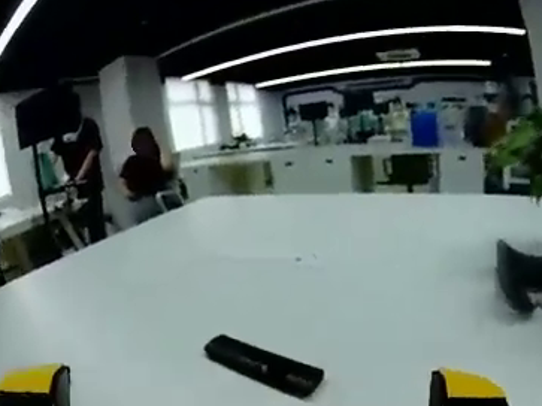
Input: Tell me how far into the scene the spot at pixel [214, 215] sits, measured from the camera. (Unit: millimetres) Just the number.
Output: 1045
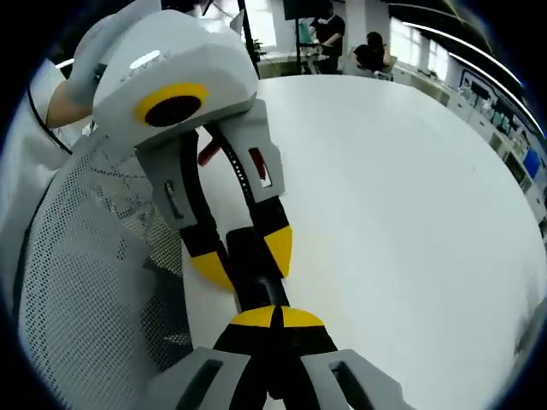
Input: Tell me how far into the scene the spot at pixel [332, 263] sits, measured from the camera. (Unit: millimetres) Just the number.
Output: 159
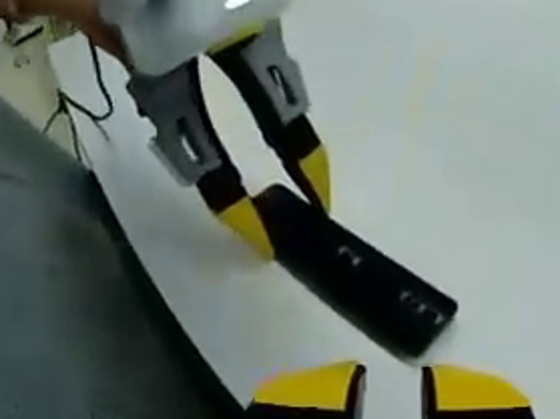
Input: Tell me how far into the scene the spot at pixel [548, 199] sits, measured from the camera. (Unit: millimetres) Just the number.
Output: 252
